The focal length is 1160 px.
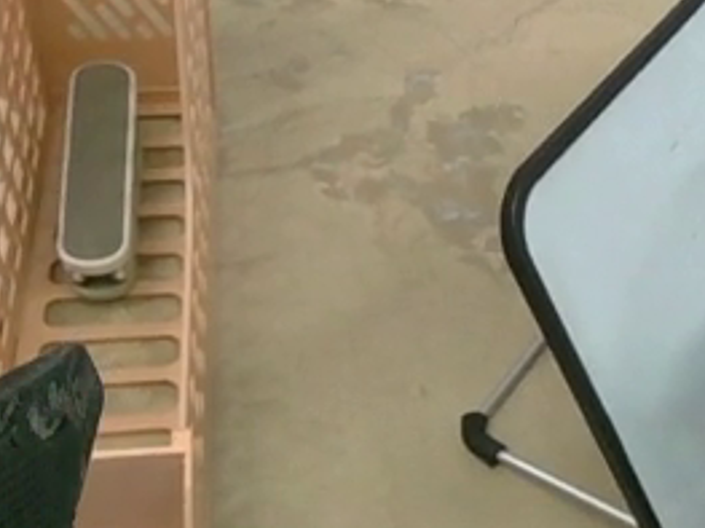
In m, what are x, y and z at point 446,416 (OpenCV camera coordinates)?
(0.042, 0.065, 0.504)

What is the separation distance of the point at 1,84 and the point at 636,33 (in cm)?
36.9

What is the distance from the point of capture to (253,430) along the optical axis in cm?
49.8

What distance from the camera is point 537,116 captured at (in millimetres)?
628

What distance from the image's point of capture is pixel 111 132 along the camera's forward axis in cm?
53.1

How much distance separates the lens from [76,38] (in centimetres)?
57.5

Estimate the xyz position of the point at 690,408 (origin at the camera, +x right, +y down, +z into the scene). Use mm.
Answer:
(111, 47, 370)

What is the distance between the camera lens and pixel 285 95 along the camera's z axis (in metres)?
0.63

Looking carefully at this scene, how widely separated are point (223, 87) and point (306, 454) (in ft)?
0.76

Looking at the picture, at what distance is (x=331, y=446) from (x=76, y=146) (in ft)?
0.57

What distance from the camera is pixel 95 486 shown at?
39.8cm

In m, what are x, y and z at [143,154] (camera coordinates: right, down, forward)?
(-0.102, -0.056, 0.595)

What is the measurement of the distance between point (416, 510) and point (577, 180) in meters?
0.19

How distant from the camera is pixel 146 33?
577 millimetres

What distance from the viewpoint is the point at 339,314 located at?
53.8 cm

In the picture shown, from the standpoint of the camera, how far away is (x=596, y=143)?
338 millimetres
